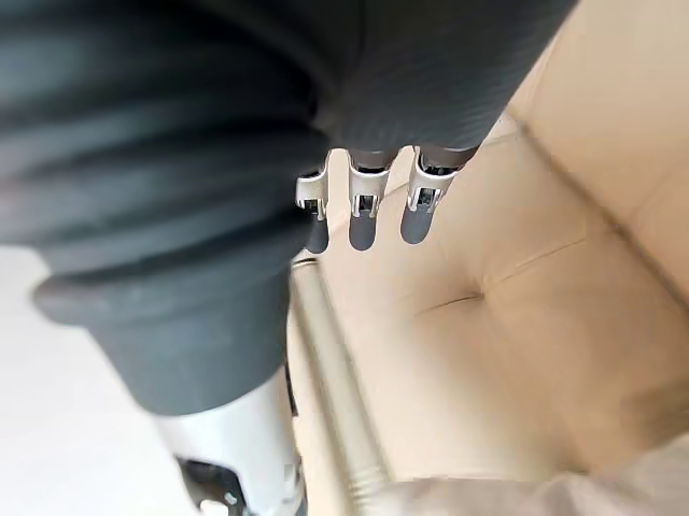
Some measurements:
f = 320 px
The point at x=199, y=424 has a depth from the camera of 6.2 cm.
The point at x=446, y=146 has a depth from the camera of 8.8 cm.
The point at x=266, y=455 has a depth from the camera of 6.9 cm.
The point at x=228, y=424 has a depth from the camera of 6.3 cm.
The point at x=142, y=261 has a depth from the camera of 5.0 cm.
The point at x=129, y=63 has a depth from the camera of 3.6 cm.
